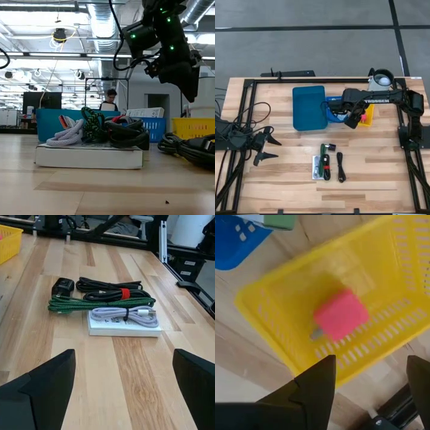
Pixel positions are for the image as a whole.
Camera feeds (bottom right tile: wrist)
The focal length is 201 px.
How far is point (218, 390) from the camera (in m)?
0.194
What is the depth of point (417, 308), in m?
0.200
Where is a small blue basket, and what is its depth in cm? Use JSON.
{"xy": [216, 240], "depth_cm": 9.2}
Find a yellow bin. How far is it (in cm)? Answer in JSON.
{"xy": [382, 277], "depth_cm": 21.0}
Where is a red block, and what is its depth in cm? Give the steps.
Location: (339, 316)
Edge pixels: (330, 301), (352, 331)
Span in pixels = sqrt((352 - 330)**2 + (331 - 301)**2) = 37 px
Actual span ~ 3.3 cm
Depth = focal length * actual span / span in pixels = 201 * 3.3 / 37 = 17.9 cm
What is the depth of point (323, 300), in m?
0.193
